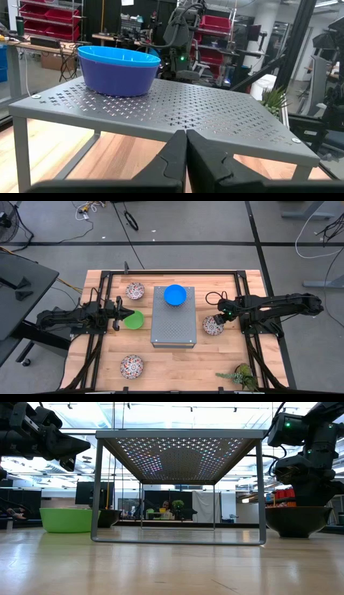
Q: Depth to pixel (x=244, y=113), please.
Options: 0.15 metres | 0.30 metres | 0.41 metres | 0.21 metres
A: 0.30 metres
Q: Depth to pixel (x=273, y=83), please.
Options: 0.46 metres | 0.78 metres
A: 0.78 metres
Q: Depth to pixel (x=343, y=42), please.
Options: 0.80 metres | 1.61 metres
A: 0.80 metres
